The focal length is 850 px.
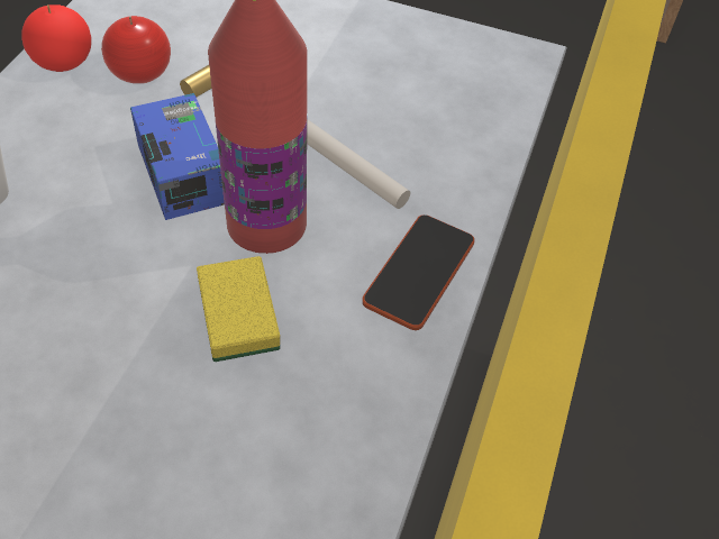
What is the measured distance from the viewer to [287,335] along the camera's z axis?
855 mm

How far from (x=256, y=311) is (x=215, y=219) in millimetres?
153

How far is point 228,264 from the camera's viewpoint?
2.867ft

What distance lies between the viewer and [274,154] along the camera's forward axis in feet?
2.64

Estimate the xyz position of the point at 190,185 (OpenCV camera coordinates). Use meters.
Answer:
(-0.181, -0.089, 0.913)

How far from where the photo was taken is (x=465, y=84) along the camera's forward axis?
1.11 metres

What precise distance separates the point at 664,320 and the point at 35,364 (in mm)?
1432

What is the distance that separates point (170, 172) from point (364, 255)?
0.734 feet

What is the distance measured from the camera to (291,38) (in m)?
0.74

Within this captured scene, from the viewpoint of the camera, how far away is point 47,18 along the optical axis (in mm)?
1028

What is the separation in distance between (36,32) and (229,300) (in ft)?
1.46

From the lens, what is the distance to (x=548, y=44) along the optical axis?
45.98 inches

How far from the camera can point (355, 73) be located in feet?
3.64

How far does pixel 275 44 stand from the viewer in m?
0.73

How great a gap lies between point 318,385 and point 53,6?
1.942 ft

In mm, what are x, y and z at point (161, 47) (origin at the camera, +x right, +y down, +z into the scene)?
(-240, -269, 1035)

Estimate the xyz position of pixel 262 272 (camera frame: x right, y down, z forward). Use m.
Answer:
(-0.099, 0.003, 0.870)

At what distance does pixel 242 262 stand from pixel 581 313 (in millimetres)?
651
